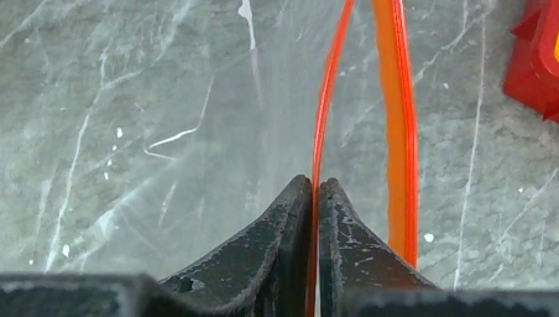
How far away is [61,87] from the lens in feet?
1.239

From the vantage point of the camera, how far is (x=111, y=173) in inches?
14.60

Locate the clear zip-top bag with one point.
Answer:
(278,58)

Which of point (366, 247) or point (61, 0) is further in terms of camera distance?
point (61, 0)

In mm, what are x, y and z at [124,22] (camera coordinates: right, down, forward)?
(-112, -99, 397)

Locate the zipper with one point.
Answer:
(391, 47)

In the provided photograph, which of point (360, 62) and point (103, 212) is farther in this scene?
point (360, 62)

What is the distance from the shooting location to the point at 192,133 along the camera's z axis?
389mm

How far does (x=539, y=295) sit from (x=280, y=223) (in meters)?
0.076

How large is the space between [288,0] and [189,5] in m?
0.079

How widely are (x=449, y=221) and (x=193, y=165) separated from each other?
7.92 inches

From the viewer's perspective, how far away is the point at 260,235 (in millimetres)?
101

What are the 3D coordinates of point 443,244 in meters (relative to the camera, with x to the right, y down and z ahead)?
(0.128, 0.067, 0.408)

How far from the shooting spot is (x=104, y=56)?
0.389 m

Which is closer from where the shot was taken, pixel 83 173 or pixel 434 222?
pixel 83 173

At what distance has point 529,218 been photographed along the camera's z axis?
42.9cm

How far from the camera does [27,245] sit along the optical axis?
0.351 m

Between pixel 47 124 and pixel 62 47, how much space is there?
5.6 cm

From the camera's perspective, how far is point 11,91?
37.0 centimetres
